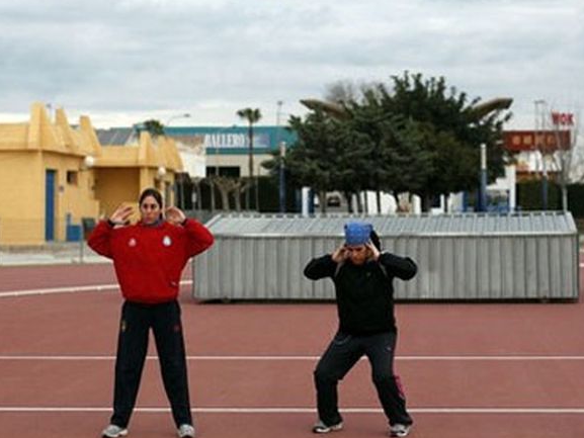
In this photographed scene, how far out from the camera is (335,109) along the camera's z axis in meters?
73.2

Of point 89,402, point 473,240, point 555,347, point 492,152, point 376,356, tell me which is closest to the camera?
point 376,356

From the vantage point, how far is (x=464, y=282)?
921 inches

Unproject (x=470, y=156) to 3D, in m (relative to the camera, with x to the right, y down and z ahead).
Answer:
(8.42, -2.96, 59.90)

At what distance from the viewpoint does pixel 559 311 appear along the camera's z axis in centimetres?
2131

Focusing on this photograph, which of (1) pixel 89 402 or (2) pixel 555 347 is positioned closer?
(1) pixel 89 402

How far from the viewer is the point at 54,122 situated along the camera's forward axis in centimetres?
5314

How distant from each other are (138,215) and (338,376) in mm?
2027

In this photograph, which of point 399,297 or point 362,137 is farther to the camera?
point 362,137

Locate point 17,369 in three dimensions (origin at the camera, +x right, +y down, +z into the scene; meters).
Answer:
(-3.00, 1.65, 14.25)

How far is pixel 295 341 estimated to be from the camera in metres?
17.0

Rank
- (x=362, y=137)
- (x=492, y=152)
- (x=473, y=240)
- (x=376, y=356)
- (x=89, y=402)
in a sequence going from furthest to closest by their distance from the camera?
1. (x=492, y=152)
2. (x=362, y=137)
3. (x=473, y=240)
4. (x=89, y=402)
5. (x=376, y=356)

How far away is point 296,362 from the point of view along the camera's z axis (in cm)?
1460

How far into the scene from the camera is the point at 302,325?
19.3 metres

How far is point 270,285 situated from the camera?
24.0 meters

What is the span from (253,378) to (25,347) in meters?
4.47

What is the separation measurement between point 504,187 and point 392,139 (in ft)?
69.2

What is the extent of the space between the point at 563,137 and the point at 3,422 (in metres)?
66.5

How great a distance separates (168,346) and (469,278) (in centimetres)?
1407

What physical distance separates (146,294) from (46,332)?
9.14 metres

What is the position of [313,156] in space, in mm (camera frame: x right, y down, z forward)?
(917, -2706, 54997)

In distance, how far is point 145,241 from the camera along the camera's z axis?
9928 mm

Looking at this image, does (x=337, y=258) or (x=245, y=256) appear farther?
(x=245, y=256)
